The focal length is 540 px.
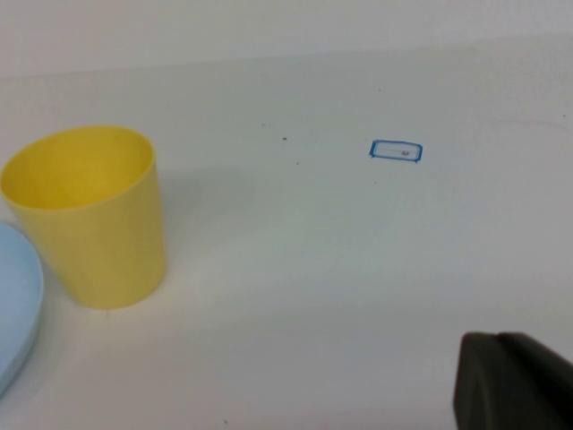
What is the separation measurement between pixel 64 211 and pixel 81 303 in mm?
86

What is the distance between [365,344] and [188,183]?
19.0 centimetres

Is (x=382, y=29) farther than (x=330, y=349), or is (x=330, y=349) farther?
(x=382, y=29)

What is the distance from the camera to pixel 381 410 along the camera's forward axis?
269 millimetres

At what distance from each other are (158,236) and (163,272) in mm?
31

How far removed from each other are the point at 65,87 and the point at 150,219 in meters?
0.299

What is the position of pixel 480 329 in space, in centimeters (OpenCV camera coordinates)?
(11.1, 6.0, 30.1)

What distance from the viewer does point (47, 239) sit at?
27.8 centimetres

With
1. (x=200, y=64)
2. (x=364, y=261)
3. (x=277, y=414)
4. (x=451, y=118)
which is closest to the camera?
(x=277, y=414)

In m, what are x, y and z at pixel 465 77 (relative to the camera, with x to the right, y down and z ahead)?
(0.173, -0.134, 0.508)

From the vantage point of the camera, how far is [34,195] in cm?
30.8

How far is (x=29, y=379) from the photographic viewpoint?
29.3cm

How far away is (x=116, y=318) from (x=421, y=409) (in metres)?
0.177

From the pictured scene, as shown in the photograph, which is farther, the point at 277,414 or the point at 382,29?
the point at 382,29

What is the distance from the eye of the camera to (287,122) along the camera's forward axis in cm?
46.8

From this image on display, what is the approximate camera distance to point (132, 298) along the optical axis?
1.070 feet

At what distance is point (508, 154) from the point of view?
41.7cm

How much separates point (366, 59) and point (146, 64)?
225 millimetres

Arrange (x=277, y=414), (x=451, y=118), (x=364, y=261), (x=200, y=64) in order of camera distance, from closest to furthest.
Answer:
1. (x=277, y=414)
2. (x=364, y=261)
3. (x=451, y=118)
4. (x=200, y=64)

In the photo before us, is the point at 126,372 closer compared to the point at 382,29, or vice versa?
the point at 126,372

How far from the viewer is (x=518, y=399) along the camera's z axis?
0.085 metres

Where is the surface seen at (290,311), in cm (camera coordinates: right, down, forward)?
(0.7, 5.3, 31.7)

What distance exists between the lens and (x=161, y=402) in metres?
0.279
